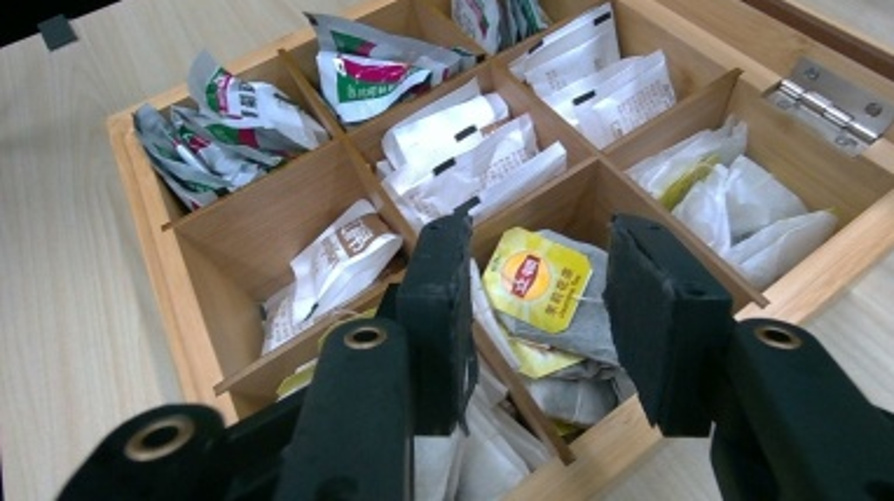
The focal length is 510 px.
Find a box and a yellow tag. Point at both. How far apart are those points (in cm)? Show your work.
Box: pixel (221, 249), depth ≈ 19.7 cm
Yellow tag: pixel (534, 277), depth ≈ 16.7 cm
Gap in the image plane ≈ 12.0 cm
Depth gap = 19.7 - 16.7 = 3.0 cm
Total distance = √(gap in the image plane² + depth gap²) = √(12.0² + 3.0²) = 12.4 cm
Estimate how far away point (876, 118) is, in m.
0.172
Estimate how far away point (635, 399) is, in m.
0.130
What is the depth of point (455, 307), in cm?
7.4
